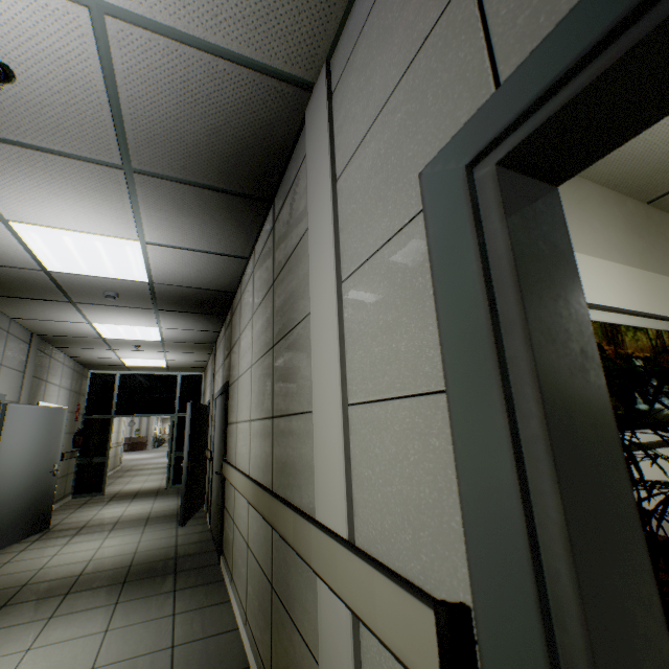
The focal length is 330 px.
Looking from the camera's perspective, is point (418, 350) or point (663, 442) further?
point (663, 442)

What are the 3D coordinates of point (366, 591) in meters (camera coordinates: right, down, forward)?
(0.09, 0.72, 0.94)

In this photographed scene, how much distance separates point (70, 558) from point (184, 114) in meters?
5.52

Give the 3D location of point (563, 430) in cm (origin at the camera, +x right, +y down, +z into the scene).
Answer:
(39, 16, 57)

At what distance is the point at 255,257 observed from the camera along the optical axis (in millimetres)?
3291

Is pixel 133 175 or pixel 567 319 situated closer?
pixel 567 319

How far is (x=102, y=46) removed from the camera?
5.12 feet

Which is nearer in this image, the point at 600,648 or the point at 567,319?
the point at 600,648

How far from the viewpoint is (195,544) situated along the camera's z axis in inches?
186

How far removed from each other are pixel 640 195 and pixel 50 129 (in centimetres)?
429

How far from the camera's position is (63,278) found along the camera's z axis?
3.82m

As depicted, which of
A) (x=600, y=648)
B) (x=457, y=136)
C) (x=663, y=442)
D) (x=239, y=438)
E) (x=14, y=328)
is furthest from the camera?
(x=14, y=328)

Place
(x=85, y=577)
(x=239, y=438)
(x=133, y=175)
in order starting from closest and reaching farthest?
(x=133, y=175)
(x=239, y=438)
(x=85, y=577)

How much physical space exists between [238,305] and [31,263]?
210 centimetres

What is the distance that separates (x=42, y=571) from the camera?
4.02m

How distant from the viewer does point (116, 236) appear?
10.1 ft

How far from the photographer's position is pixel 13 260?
11.1 feet

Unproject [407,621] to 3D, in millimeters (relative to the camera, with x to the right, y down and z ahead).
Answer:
(167, 661, 771)

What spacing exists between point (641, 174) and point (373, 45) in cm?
254

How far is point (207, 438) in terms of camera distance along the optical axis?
23.5 feet

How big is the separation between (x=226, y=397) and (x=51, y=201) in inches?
111

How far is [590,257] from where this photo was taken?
2305mm

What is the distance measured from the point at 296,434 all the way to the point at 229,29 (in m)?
1.93
